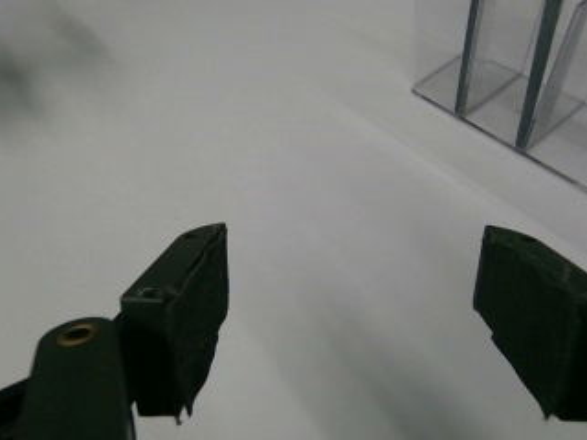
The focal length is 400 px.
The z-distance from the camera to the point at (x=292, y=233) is 0.208 metres.
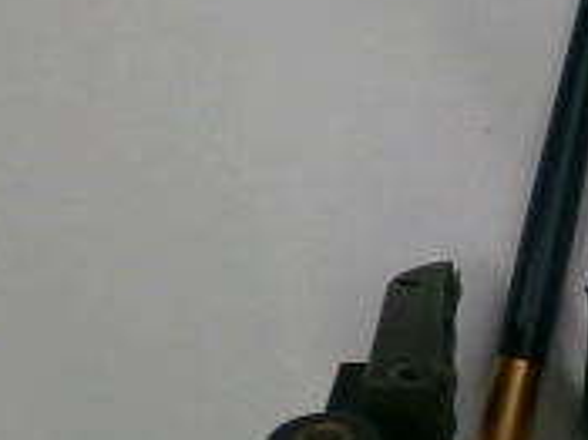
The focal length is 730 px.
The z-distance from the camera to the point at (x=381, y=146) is 0.132 metres.
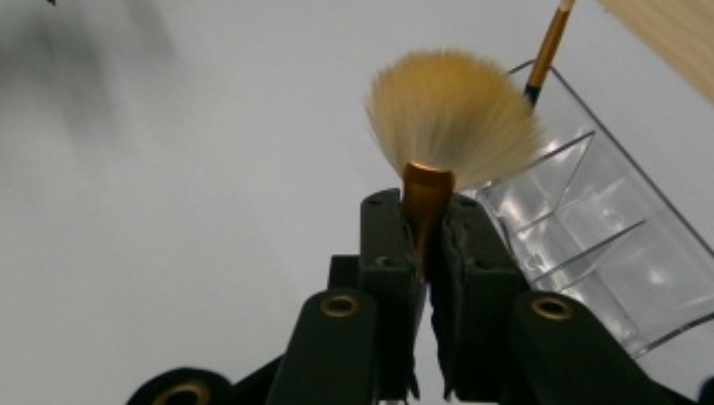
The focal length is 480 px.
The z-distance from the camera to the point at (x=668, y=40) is 0.353 metres.
